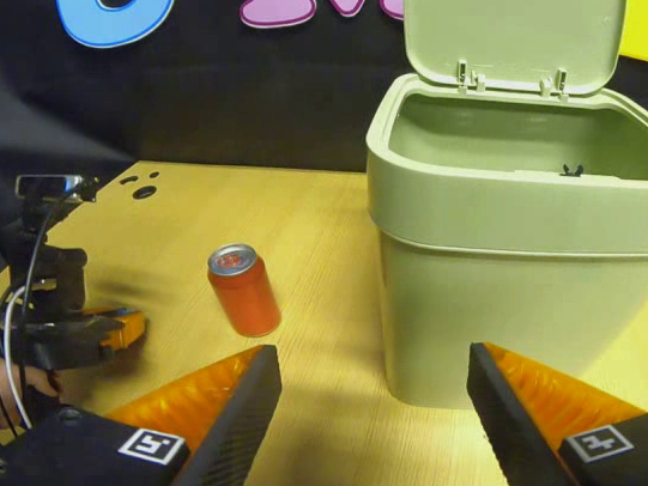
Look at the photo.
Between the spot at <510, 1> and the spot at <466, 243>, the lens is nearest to the spot at <466, 243>.
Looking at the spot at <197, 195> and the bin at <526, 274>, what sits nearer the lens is the bin at <526, 274>.
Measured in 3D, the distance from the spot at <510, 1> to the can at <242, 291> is 37.6 cm.
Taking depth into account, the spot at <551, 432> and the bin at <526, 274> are 10.9 cm apart.
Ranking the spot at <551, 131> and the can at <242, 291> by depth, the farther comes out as the can at <242, 291>.
